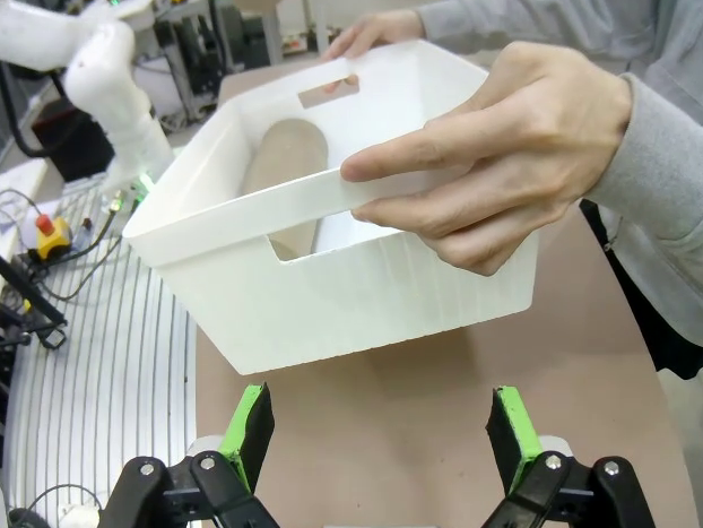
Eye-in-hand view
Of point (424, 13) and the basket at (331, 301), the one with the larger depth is point (424, 13).
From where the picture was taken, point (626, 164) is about 16.4 centimetres away.
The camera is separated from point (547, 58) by 14.8 centimetres.
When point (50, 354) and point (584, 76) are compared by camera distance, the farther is point (50, 354).
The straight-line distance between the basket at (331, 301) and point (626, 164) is 19.9 centimetres.
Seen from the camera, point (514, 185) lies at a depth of 15.7 centimetres.
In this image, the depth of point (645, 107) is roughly 15.4 centimetres.
